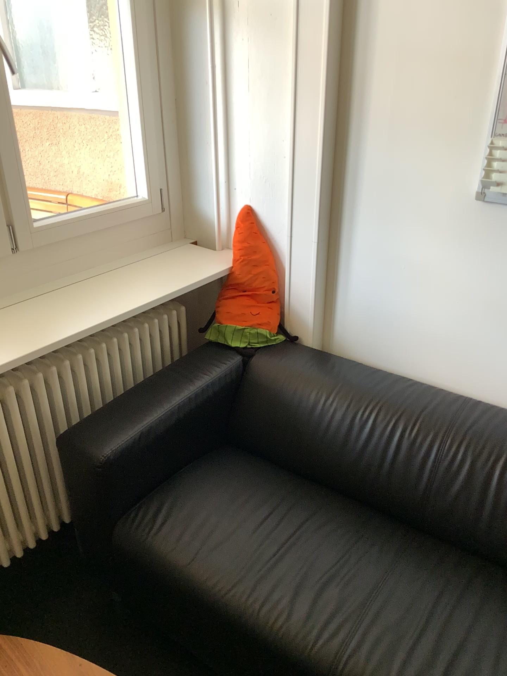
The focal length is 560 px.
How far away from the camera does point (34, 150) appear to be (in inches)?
109

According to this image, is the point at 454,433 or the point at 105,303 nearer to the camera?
the point at 454,433

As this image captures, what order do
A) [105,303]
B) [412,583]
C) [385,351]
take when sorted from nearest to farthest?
[412,583], [105,303], [385,351]

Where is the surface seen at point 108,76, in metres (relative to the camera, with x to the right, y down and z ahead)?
(-0.58, -1.02, 2.26)

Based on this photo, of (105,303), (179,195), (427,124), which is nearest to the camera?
(427,124)

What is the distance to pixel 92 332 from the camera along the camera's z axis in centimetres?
170

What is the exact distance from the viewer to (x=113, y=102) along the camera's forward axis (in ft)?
7.46

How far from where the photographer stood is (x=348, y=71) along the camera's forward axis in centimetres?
163

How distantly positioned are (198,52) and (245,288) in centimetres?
82

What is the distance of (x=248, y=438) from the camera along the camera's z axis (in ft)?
6.27

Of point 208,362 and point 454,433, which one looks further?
point 208,362

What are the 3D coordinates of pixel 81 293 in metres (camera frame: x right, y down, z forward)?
(-0.54, -0.12, 1.78)

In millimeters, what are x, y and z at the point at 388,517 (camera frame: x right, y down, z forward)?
(400, 550, 1647)

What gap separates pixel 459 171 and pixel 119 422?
1.27 meters

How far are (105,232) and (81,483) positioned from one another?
2.89 feet

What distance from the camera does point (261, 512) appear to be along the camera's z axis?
1.62m

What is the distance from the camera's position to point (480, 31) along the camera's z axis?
138 cm

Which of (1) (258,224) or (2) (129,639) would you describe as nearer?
(2) (129,639)

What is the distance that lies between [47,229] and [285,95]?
0.87 meters

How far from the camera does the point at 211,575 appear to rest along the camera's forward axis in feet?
4.61

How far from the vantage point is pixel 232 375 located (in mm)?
1928

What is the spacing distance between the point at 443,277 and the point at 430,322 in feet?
0.52

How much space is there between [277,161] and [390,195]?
414mm
